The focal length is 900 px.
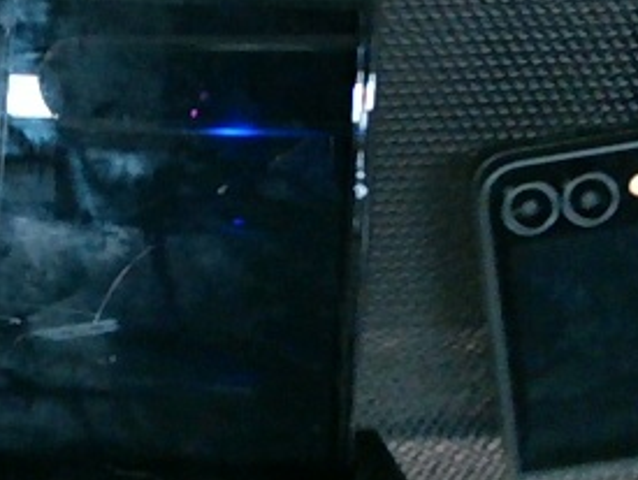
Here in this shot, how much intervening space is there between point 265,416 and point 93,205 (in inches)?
1.60

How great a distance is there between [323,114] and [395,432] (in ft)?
0.768

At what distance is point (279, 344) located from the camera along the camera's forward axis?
137mm

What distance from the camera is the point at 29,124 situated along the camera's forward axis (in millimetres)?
129

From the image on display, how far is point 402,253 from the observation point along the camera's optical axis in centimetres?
36.1

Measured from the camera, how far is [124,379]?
5.36 inches

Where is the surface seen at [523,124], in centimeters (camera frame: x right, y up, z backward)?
(7.5, 4.4, -34.5)

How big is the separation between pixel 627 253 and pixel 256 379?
0.109 metres

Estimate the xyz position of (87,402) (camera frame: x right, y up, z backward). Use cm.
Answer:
(-3.5, -2.5, -13.6)

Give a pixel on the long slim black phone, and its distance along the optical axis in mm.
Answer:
(133, 200), 132 mm

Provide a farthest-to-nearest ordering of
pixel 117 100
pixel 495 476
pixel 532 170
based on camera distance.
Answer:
pixel 495 476 → pixel 532 170 → pixel 117 100

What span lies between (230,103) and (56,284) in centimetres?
3.8

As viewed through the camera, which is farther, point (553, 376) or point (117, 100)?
point (553, 376)

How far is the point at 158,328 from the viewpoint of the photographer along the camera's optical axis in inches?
5.32

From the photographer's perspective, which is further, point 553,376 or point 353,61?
point 553,376

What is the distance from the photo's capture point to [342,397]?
14.0 centimetres

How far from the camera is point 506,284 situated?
21.2 centimetres

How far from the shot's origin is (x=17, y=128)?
12.9cm
